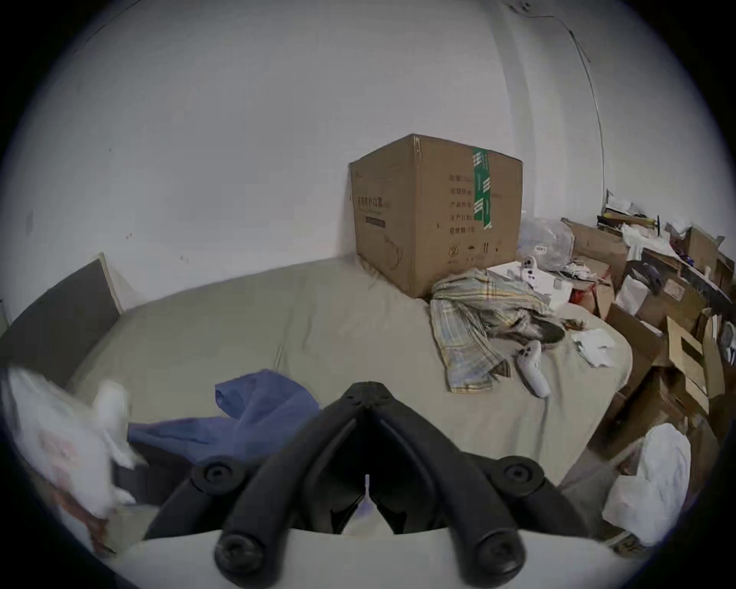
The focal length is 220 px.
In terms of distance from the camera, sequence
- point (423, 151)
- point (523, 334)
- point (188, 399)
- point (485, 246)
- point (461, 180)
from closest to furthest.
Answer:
point (188, 399) < point (523, 334) < point (423, 151) < point (461, 180) < point (485, 246)

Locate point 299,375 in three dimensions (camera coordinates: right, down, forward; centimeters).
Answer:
(-13.6, 16.0, 40.3)

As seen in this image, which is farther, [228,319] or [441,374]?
[228,319]

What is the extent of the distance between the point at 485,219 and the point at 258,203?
97.8 centimetres

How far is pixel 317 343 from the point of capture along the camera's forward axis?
19.44 inches

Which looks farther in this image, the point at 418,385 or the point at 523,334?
the point at 523,334

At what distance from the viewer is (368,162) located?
775 millimetres

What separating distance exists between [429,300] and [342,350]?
329mm

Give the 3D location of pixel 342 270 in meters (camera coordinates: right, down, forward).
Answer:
(-0.112, -0.104, 0.940)

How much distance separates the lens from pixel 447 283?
583mm

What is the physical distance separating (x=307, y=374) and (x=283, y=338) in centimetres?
15.2

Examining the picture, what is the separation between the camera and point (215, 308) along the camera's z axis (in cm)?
68.7

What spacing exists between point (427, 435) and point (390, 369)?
0.36 meters

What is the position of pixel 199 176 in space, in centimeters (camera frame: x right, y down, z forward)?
(-79.2, -55.8, 72.7)

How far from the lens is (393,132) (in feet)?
3.16

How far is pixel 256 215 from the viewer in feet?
3.02

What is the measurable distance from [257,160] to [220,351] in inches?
33.76

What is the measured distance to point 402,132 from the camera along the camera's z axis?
0.97 metres

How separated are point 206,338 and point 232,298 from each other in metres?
0.27

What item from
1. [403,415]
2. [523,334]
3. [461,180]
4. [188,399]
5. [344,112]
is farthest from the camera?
[344,112]

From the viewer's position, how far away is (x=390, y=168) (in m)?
0.64

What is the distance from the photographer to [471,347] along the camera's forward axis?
0.41m

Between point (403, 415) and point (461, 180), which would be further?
point (461, 180)
